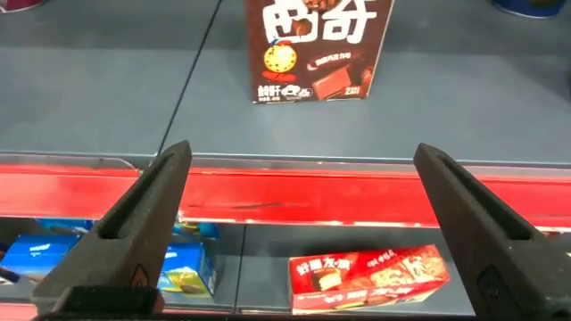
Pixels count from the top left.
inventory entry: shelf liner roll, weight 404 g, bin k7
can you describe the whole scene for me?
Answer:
two dark grey shelf levels are seen from above, with a bright red strip running along the edge between them. a brown box stands on the upper level, while a red box and some blue packages sit on the lower one. two dark gripper fingers reach in from the bottom of the view.
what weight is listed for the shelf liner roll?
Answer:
the listed weight is 404 g.
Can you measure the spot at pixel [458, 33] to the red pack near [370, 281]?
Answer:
Close to 35.4 cm.
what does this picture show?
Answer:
it shows a gripper in front of grey shelves with a red edge, holding a few colorful packaged goods.
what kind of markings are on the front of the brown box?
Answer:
it has big white chinese characters along with pictures of chocolate.
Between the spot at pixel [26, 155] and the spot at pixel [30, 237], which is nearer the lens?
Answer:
The nearer one is the spot at pixel [26, 155].
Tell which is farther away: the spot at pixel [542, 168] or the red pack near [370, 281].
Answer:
The red pack near [370, 281], I'd say.
